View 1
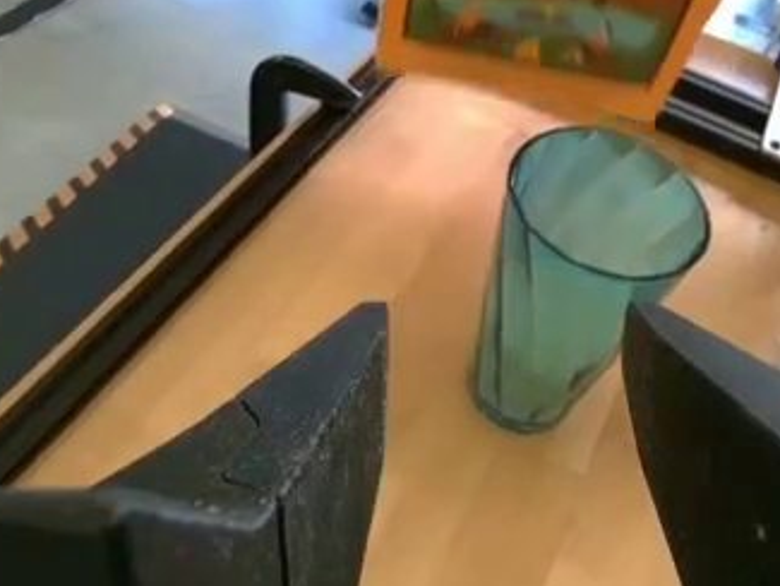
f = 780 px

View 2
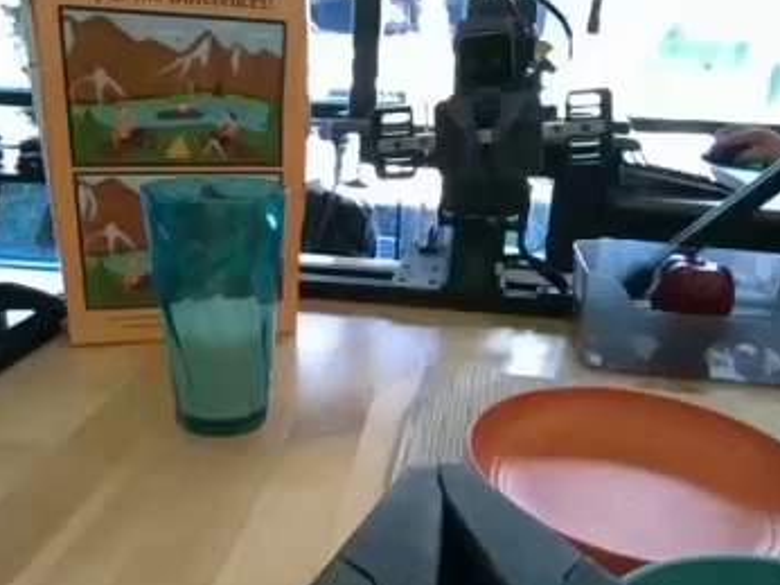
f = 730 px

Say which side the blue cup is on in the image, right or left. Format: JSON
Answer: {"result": "left"}
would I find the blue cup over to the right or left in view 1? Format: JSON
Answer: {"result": "right"}
